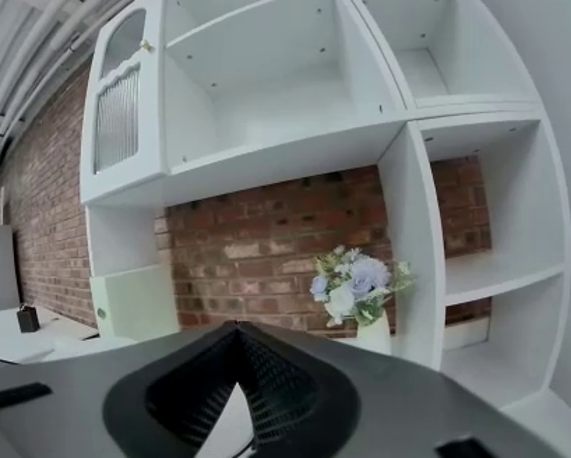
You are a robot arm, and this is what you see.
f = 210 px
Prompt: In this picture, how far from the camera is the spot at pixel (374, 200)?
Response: ~58.2 cm

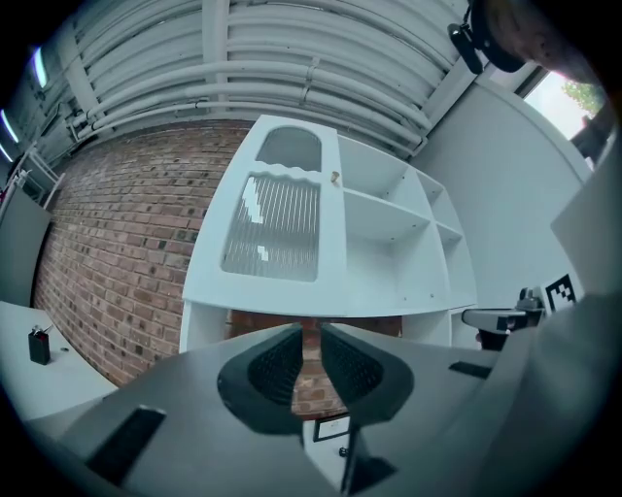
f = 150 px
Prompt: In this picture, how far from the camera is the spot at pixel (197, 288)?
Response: ~21.6 cm

